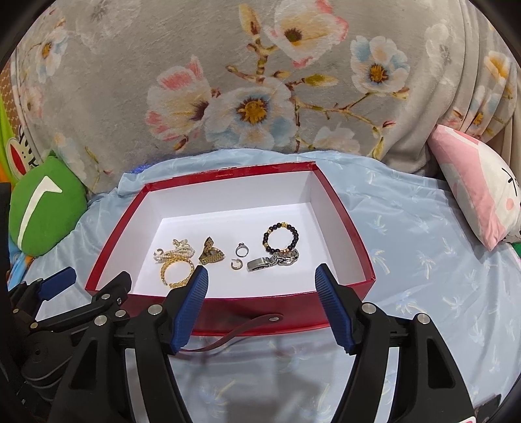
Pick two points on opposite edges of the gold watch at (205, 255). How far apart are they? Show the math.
True size: about 3.5 cm
Endpoints: (199, 261), (216, 247)
Apparent size = sqrt((216 - 199)^2 + (261 - 247)^2) = 22 px
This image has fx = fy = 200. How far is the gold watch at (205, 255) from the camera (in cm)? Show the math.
Depth = focal length * true size / apparent size = 200 * 3.5 / 22 = 31.8 cm
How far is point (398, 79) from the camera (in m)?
0.31
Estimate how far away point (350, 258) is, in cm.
21.7
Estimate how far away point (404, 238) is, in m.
0.30
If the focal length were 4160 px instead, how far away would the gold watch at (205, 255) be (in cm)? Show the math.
Depth = focal length * true size / apparent size = 4160 * 3.5 / 22 = 661.8 cm
